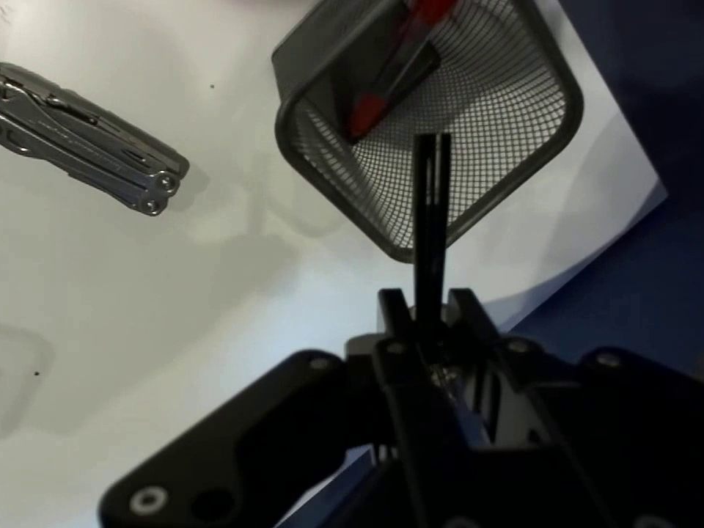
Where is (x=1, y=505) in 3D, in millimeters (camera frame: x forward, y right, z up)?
(409, -274, -189)

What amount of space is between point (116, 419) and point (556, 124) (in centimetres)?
35.4

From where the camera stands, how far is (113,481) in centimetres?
43.0

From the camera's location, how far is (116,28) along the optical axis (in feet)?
0.846

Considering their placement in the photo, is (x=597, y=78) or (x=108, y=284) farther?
(x=597, y=78)

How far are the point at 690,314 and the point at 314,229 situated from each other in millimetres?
262

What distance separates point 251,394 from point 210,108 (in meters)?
0.223

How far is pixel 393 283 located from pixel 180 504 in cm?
32.8

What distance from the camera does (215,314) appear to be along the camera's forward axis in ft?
1.210

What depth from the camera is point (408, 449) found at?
87 millimetres

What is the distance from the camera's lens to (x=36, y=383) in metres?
0.355

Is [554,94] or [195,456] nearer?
[195,456]

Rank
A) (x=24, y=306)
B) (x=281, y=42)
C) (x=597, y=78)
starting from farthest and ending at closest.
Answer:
1. (x=597, y=78)
2. (x=24, y=306)
3. (x=281, y=42)

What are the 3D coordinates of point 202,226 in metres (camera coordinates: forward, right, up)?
(0.330, -0.093, 0.023)

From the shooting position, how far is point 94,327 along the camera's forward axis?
0.345 m

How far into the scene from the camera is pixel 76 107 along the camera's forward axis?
25.5 centimetres

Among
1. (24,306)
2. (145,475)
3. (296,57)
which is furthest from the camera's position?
(24,306)

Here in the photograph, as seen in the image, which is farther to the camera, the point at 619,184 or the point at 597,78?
the point at 619,184

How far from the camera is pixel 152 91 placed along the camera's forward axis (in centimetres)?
27.9

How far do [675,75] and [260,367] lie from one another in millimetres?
377

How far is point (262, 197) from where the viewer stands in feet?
1.089

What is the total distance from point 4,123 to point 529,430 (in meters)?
0.259

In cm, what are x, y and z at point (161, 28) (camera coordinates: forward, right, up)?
(26.4, -9.5, 11.7)
